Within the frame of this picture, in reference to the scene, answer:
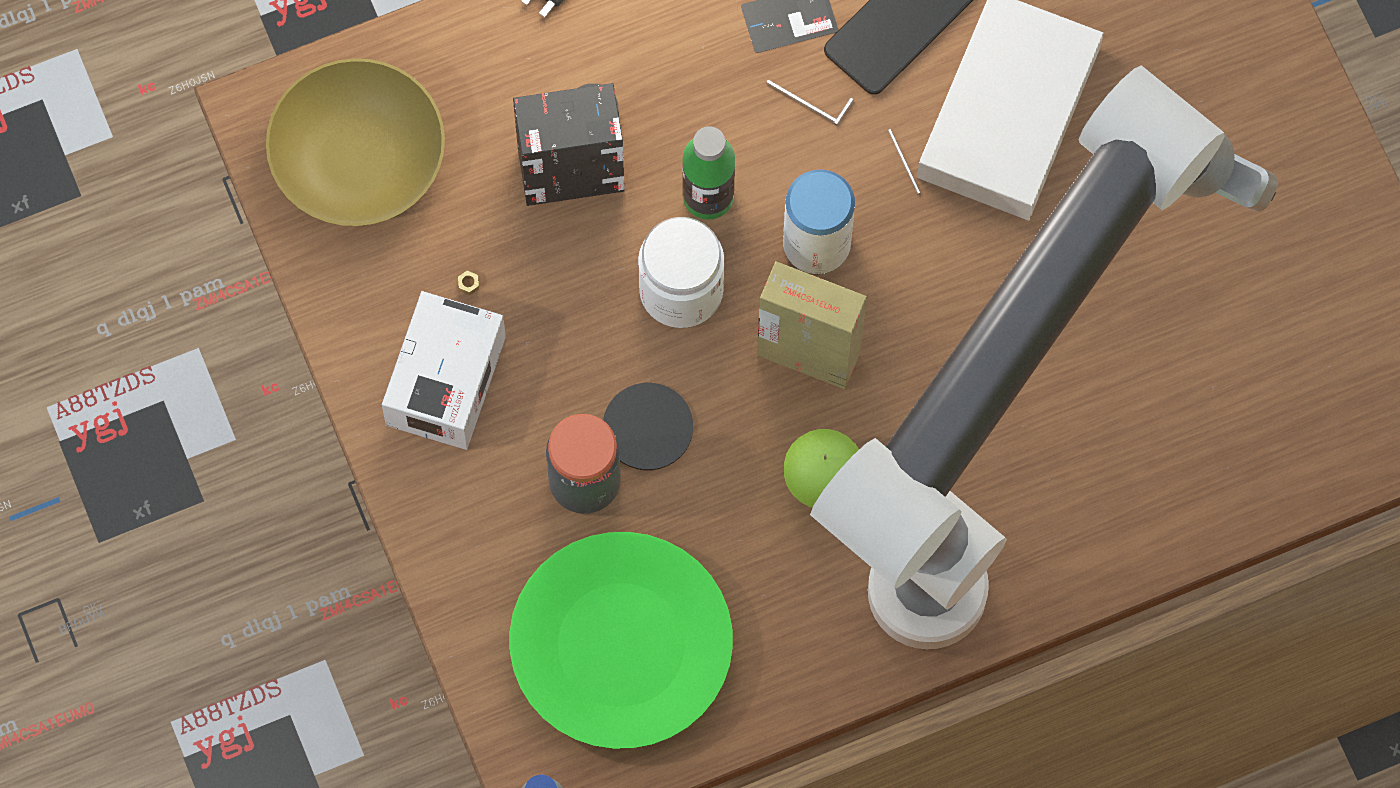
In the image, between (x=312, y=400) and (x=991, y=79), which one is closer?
(x=991, y=79)

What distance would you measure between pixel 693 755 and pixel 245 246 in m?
1.072

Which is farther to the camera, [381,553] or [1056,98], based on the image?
[381,553]

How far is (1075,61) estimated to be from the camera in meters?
4.434

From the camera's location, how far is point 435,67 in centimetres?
447.6

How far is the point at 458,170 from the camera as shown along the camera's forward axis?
444.3cm

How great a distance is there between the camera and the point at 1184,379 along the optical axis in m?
4.382

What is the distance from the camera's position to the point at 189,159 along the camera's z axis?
5.102 meters

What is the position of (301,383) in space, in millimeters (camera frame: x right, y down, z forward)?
(-440, -12, 5023)

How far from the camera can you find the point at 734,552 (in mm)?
4328

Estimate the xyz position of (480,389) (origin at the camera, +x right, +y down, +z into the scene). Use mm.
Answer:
(-209, -4, 4324)

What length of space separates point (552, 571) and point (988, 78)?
647mm

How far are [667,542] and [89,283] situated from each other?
102.7 cm

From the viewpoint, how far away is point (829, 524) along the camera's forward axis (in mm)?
3790

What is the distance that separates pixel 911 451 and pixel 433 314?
698 mm

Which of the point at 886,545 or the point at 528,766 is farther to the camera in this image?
the point at 528,766

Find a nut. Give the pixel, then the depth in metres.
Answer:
(471, 288), 4.396 metres

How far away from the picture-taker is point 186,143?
5.108 m
